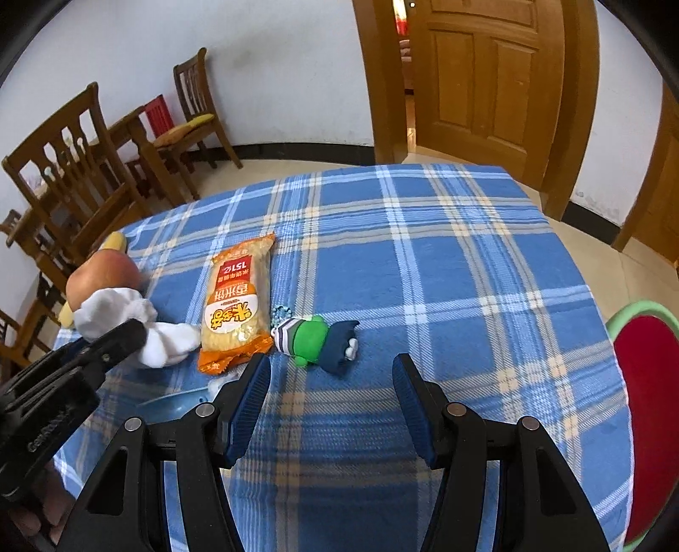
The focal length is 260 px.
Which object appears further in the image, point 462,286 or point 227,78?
point 227,78

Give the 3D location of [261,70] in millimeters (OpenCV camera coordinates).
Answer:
(-391, -1189, 1002)

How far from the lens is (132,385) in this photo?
141mm

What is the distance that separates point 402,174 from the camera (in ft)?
0.76

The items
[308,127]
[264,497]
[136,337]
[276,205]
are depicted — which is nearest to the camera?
[264,497]

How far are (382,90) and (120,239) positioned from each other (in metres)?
1.13

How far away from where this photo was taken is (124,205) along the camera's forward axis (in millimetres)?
728

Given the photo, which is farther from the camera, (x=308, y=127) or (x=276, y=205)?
(x=308, y=127)

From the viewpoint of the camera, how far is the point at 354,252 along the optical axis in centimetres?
18.0

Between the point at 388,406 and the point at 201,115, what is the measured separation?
186.1 centimetres

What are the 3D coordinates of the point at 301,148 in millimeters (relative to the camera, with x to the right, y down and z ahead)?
(-187, -836, 1377)

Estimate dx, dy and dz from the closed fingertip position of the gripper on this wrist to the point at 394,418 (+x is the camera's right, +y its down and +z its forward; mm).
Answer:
(28, 25, -16)

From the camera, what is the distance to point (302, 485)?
0.10 meters

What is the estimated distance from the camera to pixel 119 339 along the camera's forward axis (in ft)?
0.36

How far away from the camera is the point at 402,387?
0.321 ft

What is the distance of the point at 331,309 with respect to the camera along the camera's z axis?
155mm

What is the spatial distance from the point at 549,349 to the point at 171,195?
4.646 feet

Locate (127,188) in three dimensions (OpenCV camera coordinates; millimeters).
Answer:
(-779, -388, 709)

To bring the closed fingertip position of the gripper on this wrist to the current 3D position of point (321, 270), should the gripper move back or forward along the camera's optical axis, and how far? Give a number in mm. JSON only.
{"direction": "forward", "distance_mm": 46}

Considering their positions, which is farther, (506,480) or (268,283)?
(268,283)

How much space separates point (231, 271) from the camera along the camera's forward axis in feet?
0.52

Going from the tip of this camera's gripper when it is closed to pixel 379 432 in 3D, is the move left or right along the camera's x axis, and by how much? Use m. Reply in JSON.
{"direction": "right", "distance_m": 0.021}

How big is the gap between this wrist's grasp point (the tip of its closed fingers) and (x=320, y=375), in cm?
1.2

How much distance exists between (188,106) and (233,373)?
6.436 feet

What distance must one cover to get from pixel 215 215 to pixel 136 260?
10.9 centimetres

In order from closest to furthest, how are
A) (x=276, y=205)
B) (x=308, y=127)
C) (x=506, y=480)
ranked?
(x=506, y=480), (x=276, y=205), (x=308, y=127)

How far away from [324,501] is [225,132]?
1990 mm
